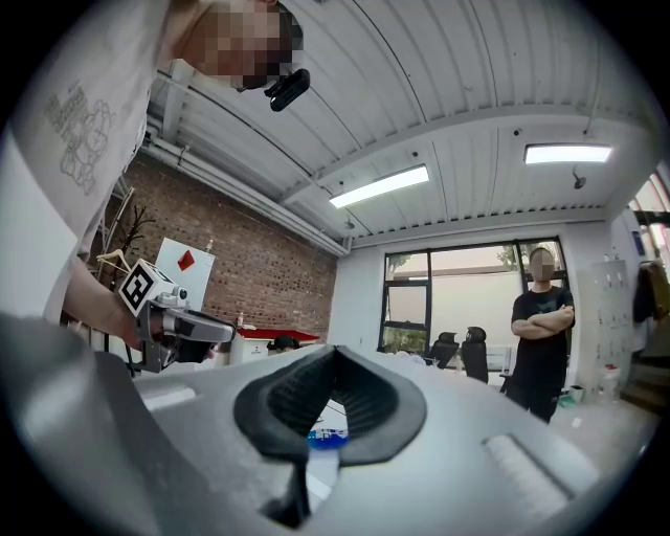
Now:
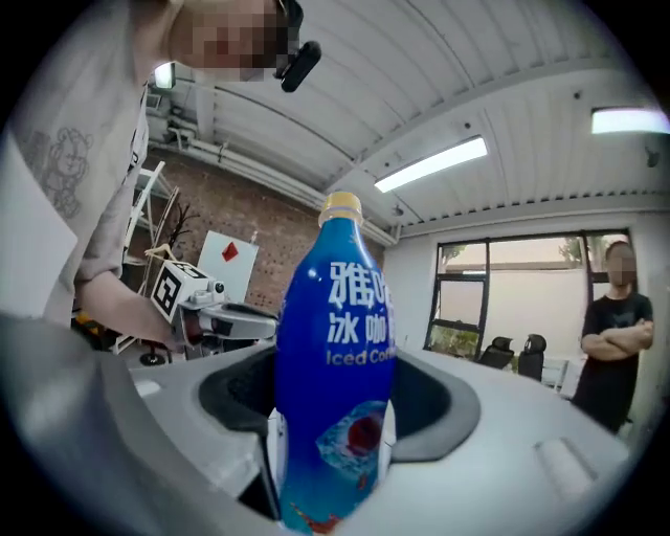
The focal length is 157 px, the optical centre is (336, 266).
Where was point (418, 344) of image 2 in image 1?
[372, 346]
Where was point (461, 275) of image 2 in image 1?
[407, 281]
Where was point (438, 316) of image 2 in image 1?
[388, 318]
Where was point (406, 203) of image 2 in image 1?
[357, 218]
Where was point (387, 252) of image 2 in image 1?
[340, 262]
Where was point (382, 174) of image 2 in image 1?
[337, 191]
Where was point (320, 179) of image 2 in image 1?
[278, 191]
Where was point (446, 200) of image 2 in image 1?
[393, 216]
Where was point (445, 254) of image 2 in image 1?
[392, 263]
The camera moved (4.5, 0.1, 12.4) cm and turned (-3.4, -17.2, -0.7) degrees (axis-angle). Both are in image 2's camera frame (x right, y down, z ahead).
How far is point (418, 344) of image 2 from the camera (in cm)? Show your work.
In image 1: (372, 346)
Lens distortion: too large to triangulate
Estimated depth ~ 253.4 cm
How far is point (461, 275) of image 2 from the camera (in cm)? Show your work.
In image 1: (407, 281)
Lens distortion: too large to triangulate
Estimated depth ~ 240.6 cm
